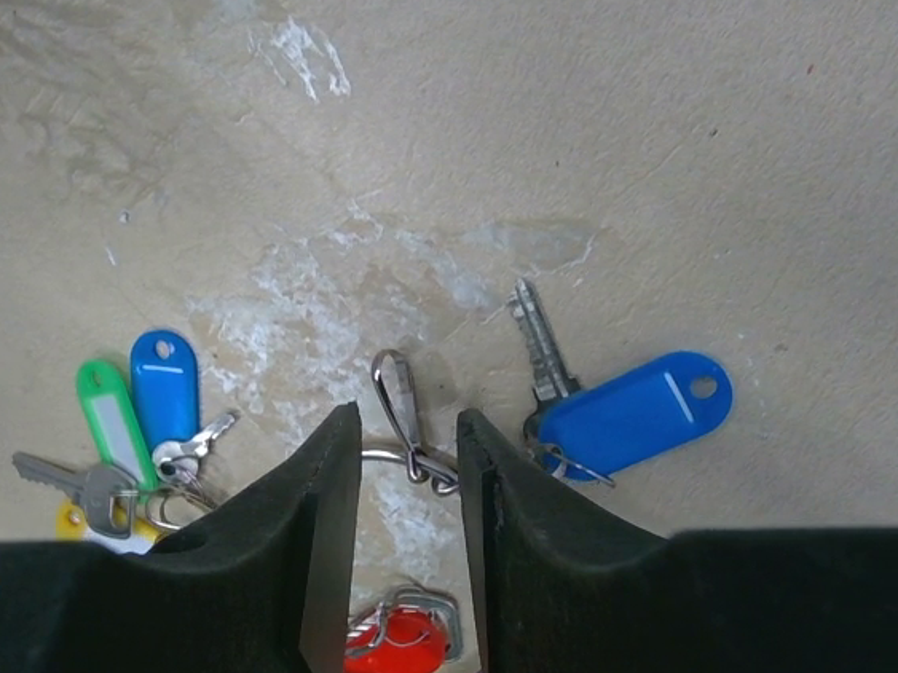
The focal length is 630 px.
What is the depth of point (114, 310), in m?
0.19
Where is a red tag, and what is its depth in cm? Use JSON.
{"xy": [410, 654], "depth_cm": 19.0}
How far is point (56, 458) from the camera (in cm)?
21.1
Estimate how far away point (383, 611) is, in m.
0.19
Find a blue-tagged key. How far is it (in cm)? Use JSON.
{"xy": [165, 370], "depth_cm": 19.1}
